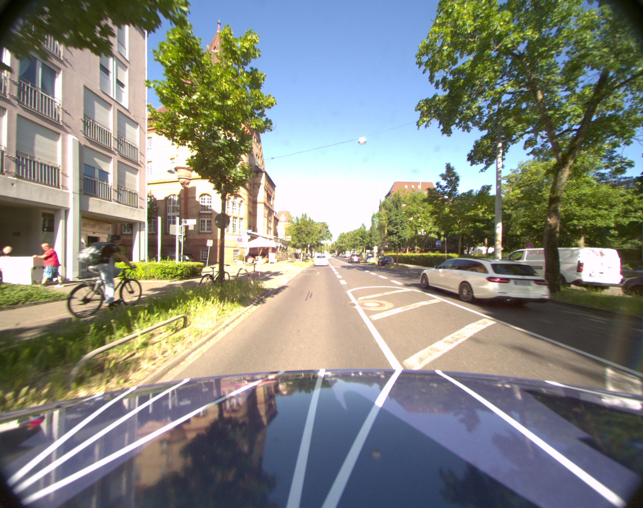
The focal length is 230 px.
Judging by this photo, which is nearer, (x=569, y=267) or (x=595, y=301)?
(x=595, y=301)

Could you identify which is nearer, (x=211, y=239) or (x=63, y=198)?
(x=63, y=198)

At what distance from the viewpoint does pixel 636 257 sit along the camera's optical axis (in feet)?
79.5

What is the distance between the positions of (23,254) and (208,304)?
11.8 m

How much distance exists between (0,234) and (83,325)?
1129 centimetres

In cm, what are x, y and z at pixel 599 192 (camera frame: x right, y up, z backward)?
(1978, 456, -1613)

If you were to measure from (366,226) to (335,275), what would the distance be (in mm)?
35109

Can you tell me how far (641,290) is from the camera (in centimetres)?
768

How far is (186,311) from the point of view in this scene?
4.88 metres

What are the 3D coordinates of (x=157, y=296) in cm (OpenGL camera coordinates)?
(-571, -138, -779)

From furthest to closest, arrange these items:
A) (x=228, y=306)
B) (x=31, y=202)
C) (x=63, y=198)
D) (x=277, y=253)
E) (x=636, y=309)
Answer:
(x=277, y=253), (x=63, y=198), (x=31, y=202), (x=636, y=309), (x=228, y=306)

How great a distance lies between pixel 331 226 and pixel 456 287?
67.0 meters

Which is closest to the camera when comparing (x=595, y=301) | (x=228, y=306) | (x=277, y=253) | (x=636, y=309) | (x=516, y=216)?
(x=228, y=306)

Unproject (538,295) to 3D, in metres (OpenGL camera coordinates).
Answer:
(5.18, -0.94, -5.42)

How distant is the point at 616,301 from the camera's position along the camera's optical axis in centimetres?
713

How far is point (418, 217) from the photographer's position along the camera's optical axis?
45.3 meters

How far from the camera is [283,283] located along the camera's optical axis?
1265cm

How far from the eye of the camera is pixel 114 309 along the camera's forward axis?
5248 millimetres

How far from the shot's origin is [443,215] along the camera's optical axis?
15643 mm

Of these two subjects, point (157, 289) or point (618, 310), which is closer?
point (618, 310)

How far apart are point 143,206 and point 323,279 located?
12314 mm

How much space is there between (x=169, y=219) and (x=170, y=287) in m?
25.0

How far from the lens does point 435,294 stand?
9299mm
